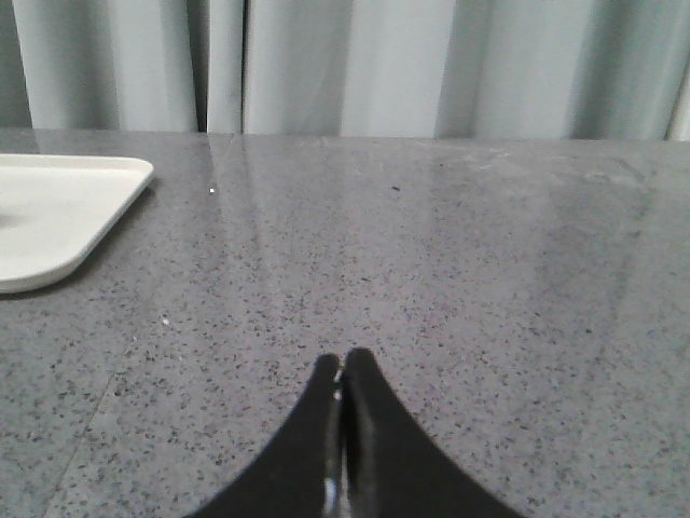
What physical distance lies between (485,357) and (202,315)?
147 millimetres

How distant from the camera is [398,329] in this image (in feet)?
0.911

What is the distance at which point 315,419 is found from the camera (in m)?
0.084

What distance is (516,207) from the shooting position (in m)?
0.447

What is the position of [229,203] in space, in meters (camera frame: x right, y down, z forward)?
(-0.091, -0.035, 0.429)

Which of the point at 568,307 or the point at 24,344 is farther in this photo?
the point at 568,307

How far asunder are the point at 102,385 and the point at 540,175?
17.49 inches

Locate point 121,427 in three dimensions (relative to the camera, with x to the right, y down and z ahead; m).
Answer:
(-0.087, 0.071, 0.211)

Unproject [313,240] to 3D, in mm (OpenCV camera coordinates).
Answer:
(-20, -5, 374)

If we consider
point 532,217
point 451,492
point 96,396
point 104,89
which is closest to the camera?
point 451,492

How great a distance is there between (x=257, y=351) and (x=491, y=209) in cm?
25.9

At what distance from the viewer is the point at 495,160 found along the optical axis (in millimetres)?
572

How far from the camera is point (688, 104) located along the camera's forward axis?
2.148ft

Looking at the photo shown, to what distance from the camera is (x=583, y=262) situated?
1.170 ft

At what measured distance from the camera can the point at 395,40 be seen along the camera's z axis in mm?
607

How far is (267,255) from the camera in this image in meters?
0.349

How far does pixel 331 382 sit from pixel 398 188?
1.300 feet

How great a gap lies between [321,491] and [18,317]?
265mm

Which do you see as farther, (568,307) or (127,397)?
(568,307)

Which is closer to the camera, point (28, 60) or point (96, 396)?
point (96, 396)

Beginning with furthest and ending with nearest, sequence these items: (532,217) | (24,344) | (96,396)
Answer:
1. (532,217)
2. (24,344)
3. (96,396)

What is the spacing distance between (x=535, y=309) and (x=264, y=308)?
0.152 metres

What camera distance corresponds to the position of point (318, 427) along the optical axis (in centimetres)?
8.2
